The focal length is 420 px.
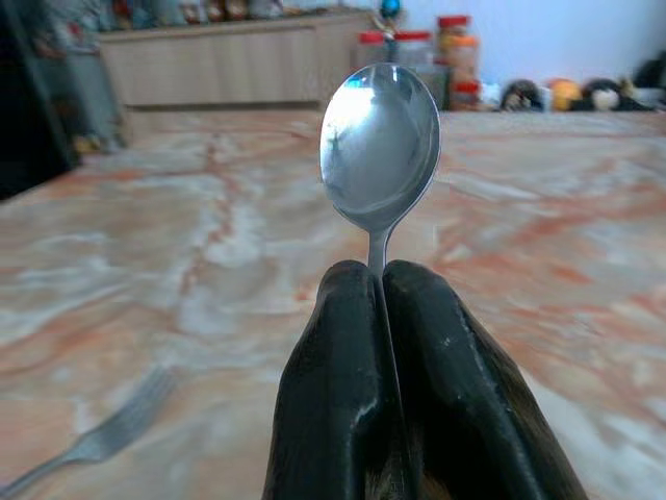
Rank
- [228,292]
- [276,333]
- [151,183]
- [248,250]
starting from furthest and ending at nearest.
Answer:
[151,183], [248,250], [228,292], [276,333]

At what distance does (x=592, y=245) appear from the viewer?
0.34 metres

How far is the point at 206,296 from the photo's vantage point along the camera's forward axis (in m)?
0.31

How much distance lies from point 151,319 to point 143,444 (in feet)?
0.34

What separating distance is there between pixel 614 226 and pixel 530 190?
0.10 meters

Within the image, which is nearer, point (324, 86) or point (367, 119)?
point (367, 119)

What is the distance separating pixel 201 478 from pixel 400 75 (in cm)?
18.4

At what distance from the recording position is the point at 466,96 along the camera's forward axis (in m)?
1.22

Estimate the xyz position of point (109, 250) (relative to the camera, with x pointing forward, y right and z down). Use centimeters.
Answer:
(38.6, -20.2, 0.4)

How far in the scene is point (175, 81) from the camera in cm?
101.0

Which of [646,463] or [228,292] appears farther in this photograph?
[228,292]

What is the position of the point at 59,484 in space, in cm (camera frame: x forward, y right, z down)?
(19.0, -12.2, 10.8)

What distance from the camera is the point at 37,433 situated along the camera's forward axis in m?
0.21

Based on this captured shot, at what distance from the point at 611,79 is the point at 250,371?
4.829 ft

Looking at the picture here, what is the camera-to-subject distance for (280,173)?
534mm

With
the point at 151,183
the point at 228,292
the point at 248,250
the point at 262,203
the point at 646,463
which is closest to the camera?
the point at 646,463

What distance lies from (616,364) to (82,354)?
1.042 ft

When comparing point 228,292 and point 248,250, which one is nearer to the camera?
point 228,292

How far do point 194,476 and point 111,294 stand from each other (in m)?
0.18

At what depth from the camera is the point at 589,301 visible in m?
0.28

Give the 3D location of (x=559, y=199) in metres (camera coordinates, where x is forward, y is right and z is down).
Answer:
(0.418, 0.231, -0.047)

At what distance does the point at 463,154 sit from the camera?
1.808 feet

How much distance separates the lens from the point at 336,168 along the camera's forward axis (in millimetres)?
128
